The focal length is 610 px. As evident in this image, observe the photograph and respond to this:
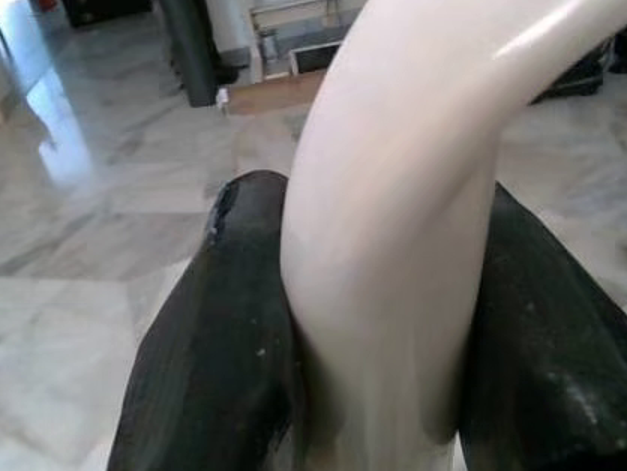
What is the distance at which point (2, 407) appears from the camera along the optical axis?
1.10 meters

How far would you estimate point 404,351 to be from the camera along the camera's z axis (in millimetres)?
63

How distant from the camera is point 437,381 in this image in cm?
6.9

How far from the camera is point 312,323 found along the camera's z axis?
62 millimetres

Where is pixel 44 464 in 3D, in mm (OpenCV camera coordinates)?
(-438, 371, 985)

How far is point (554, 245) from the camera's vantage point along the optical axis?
0.07 meters

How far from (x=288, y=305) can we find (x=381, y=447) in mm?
23

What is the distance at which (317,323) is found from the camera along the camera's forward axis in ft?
0.20

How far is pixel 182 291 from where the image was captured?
66 millimetres

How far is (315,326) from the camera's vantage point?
0.06 m

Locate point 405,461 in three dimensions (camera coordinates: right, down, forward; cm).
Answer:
(1.1, 2.7, 7.7)

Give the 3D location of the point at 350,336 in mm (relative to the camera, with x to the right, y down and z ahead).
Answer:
(4, 10, 61)

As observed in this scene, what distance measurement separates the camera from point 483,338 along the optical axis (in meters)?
0.07
